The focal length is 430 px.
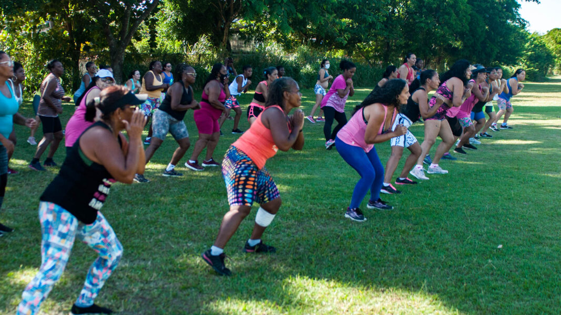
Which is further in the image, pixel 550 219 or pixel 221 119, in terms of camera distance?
pixel 221 119

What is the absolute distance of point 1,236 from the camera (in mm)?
4641

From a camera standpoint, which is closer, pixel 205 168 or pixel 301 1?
pixel 205 168

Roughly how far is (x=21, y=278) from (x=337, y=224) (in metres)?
3.36

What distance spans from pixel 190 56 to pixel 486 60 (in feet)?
113

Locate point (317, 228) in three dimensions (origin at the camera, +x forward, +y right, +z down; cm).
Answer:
(524, 44, 86)

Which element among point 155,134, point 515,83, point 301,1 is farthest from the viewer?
point 301,1

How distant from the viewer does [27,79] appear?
1847 cm

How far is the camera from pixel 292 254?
4484 mm

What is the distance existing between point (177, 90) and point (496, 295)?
5.47 m

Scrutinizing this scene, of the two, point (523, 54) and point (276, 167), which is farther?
point (523, 54)

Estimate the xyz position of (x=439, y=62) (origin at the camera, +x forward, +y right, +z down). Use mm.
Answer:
(52812, 19288, -11592)

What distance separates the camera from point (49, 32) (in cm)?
1922

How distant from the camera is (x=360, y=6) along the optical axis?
31625mm

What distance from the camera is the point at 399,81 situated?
5.27 meters

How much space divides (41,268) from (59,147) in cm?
771

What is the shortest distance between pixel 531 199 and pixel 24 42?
803 inches

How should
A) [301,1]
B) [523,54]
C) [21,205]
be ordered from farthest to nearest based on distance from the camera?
[523,54], [301,1], [21,205]

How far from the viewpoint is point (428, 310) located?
3480 mm

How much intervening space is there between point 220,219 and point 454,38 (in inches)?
1685

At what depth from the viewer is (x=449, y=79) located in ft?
26.2

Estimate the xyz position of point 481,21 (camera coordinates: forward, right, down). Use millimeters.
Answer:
(43594, 20192, -13628)

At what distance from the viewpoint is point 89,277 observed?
10.1 feet
